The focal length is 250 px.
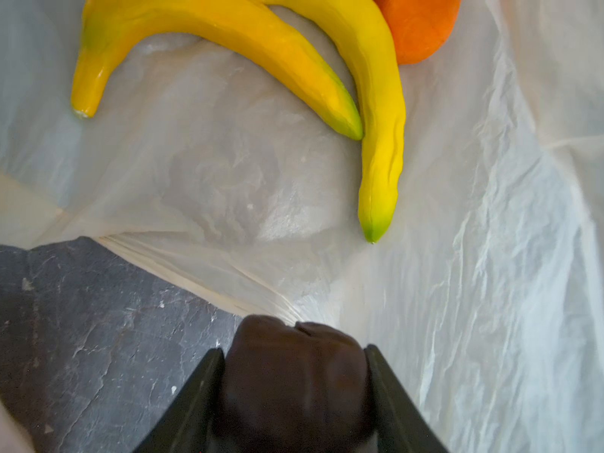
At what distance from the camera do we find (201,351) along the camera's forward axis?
18.1 cm

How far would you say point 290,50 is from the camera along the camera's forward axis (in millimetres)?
159

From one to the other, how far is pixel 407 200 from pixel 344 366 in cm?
17.4

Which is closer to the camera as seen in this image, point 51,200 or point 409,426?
point 409,426

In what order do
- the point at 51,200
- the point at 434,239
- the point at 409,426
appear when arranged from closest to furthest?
the point at 409,426, the point at 51,200, the point at 434,239

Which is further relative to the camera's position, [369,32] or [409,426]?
[369,32]

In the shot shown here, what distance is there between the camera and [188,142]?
0.17 metres

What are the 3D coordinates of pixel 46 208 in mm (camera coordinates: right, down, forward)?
(-159, -11, 149)

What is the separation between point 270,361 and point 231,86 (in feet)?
0.55

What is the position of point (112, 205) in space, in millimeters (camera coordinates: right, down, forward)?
(-124, -13, 159)

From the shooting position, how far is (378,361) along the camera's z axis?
0.09 metres

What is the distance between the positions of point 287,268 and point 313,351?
0.394 ft

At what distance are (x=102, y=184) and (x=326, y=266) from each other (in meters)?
0.17

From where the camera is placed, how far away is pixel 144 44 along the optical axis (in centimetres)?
15.6

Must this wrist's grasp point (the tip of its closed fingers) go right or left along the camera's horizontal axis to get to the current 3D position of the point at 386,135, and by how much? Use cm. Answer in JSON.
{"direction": "right", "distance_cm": 6.5}

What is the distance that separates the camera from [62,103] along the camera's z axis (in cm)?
14.7

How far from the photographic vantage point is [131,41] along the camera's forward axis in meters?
0.14

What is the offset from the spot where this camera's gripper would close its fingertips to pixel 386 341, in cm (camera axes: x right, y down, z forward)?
(7.8, 4.4, 12.9)

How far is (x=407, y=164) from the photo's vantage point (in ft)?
0.71

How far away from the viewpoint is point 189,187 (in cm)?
17.0

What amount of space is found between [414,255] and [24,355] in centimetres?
28.5

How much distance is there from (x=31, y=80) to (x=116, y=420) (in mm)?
210

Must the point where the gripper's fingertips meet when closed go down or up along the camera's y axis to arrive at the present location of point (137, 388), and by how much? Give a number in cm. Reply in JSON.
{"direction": "down", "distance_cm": 5.6}

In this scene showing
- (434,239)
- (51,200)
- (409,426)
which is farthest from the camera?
(434,239)

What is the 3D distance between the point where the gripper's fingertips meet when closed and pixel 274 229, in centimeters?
10.7

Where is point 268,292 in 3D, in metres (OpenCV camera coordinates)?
(-0.026, 0.046, 0.192)
